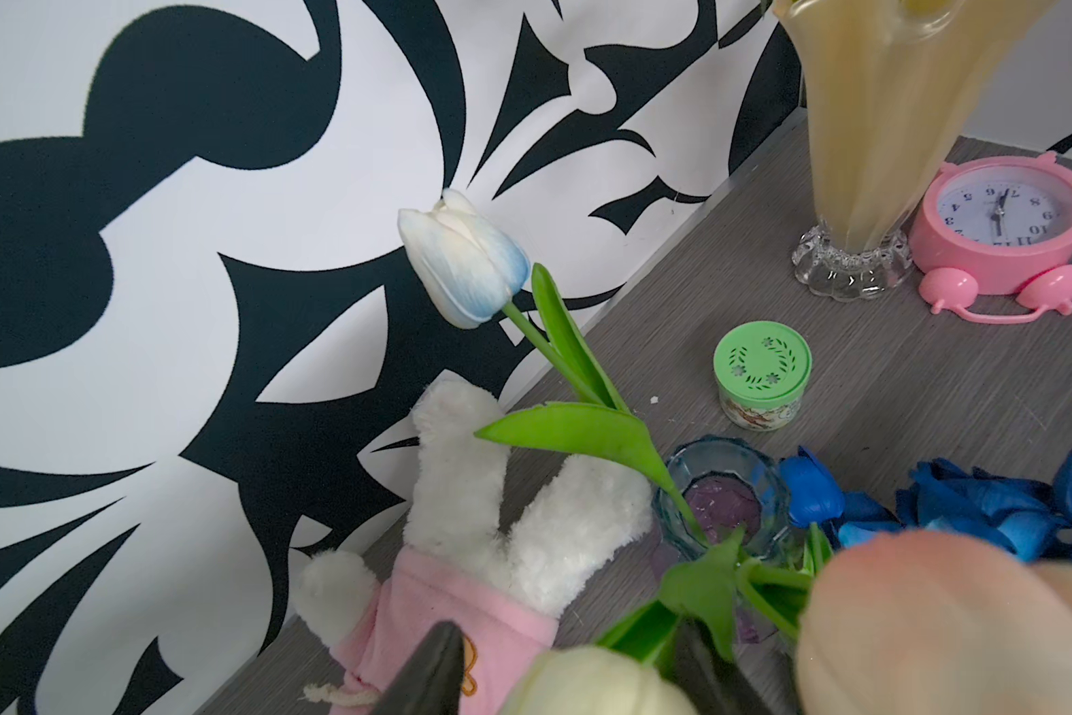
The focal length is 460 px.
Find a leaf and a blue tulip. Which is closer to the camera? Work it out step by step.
Leaf: pixel (562, 328), depth ≈ 21.2 cm
Blue tulip: pixel (472, 266), depth ≈ 15.2 cm
Compare the depths: 15.2 < 21.2
Closer: blue tulip
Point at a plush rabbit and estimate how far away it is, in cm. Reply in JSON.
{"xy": [499, 584], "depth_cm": 29.5}
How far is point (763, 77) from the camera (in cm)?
50.2
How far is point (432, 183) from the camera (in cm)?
33.1
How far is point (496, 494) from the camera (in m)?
0.323
